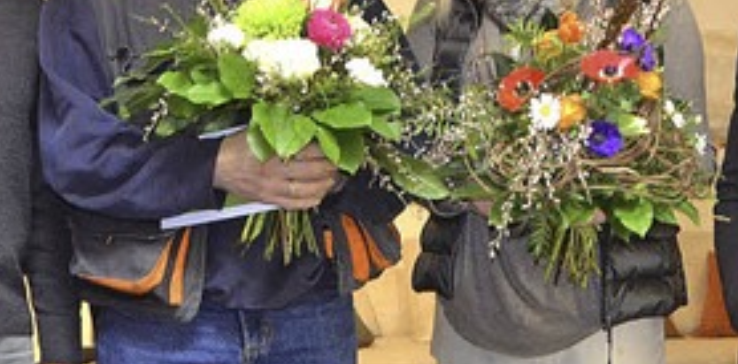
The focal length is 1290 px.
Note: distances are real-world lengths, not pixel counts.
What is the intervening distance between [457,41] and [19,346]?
87 centimetres

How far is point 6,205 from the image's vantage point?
6.57ft

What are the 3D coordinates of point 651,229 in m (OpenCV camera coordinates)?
(0.44, 0.07, 2.08)

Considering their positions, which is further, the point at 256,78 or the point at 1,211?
the point at 1,211

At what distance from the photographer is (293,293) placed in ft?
6.34

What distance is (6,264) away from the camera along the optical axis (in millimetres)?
2002

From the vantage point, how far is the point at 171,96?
1753 millimetres

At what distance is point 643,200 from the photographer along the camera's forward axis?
191cm

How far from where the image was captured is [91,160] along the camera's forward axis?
180 centimetres

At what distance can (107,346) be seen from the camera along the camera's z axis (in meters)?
1.95

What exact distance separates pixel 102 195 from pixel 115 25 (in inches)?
10.2

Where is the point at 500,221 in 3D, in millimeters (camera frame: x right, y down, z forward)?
(189, 57, 1890)

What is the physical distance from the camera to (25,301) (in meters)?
2.04

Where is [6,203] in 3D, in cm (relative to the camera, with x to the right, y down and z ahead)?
(-57, 3, 200)

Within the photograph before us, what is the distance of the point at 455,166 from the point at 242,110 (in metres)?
0.33

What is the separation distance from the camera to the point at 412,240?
20.0 feet

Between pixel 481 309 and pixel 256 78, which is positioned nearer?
pixel 256 78

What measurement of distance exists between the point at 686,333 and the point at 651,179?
167 inches

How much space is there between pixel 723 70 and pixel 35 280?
199 inches

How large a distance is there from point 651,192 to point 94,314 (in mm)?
865
